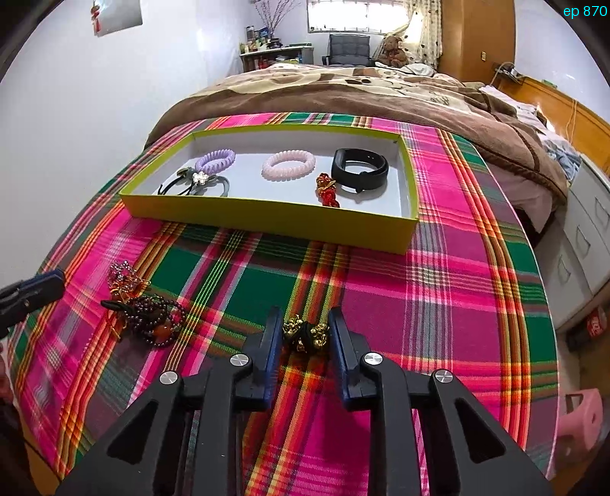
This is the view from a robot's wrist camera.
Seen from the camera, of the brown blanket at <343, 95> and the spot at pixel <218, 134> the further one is the brown blanket at <343, 95>.
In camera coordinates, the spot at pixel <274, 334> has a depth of 9.8 centimeters.
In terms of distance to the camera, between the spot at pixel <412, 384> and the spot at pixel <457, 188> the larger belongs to the spot at pixel <457, 188>.
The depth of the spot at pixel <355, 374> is 7.5 centimeters.
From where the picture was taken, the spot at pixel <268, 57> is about 194.8 centimeters away.
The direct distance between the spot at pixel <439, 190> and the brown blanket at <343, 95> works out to 65.8 centimeters.
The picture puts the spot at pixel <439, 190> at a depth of 20.3 centimeters.
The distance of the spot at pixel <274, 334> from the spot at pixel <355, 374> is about 4.0 centimeters.
